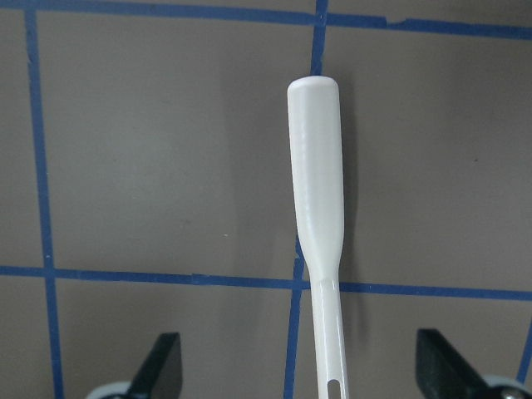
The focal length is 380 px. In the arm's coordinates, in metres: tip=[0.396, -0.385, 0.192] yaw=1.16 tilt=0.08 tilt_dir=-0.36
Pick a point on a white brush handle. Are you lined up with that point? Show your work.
White brush handle: at (312, 95)
Going straight down, the gripper lands at: (280, 225)
Error right in the picture ≈ 0.022 m
Error up in the picture ≈ 0.113 m
Picture right, in the arm's axes = (cos(yaw), sin(yaw)) = (cos(1.16), sin(1.16)) = (0.399, 0.917)
Picture up, in the arm's axes = (-sin(yaw), cos(yaw)) = (-0.917, 0.399)
Move = error right × picture right + error up × picture up = 0.022 × (0.399, 0.917) + 0.113 × (-0.917, 0.399) = (-0.095, 0.065) m
Goal = tip + move = (0.396, -0.385) + (-0.095, 0.065) = (0.301, -0.320) m
Length of the move = √((-0.095)² + 0.065²) = 0.115 m
Lined up (within 0.02 m)? 0.115 ≥ 0.02, so no
